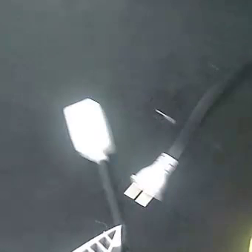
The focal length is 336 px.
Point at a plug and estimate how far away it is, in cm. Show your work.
Position in the image: (148, 183)
Opposite edges: (138, 203), (161, 154)
Apparent size = √((161 − 138)² + (203 − 154)²) = 54 px
Actual size ≈ 4.8 cm
Distance from the camera = focal length × actual size / apparent size = 336 × 4.8 / 54 = 29.9 cm
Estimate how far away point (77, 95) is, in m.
0.347
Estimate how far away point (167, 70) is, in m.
0.333
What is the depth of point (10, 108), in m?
0.361
